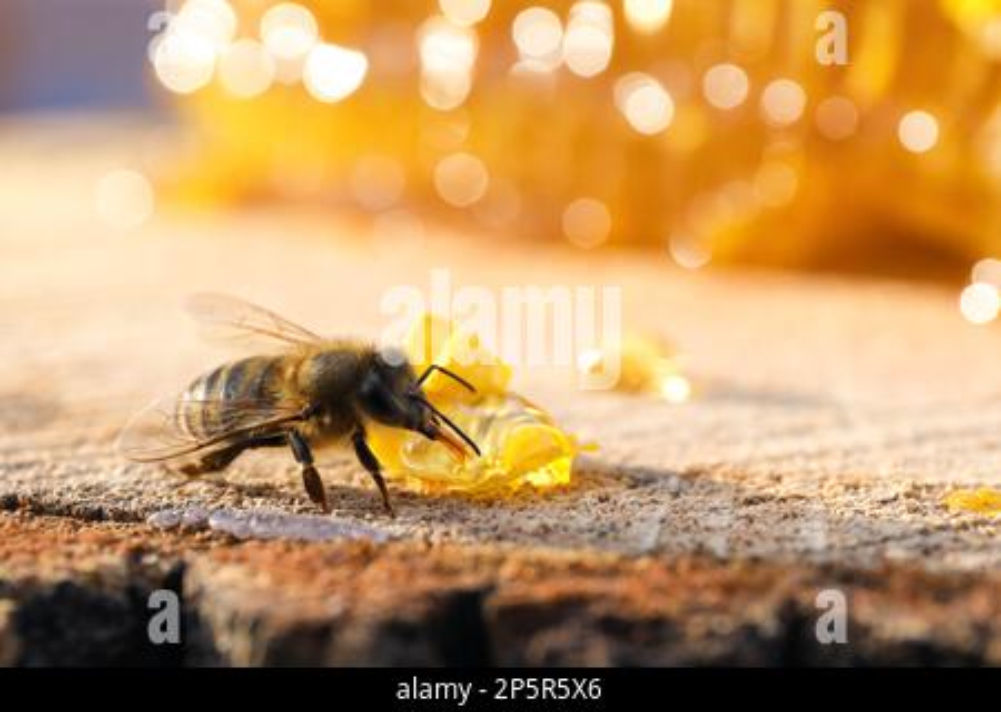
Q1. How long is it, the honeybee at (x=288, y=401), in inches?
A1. about 0.6 inches

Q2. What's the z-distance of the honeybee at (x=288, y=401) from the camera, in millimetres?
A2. about 108 millimetres

